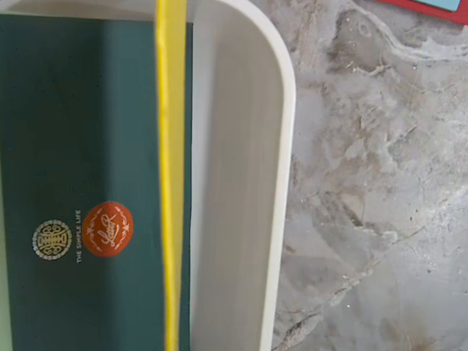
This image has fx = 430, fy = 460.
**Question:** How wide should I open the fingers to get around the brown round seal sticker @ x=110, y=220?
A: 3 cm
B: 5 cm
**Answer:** A

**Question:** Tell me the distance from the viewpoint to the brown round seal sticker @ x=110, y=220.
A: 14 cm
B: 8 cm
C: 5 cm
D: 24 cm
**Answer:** D

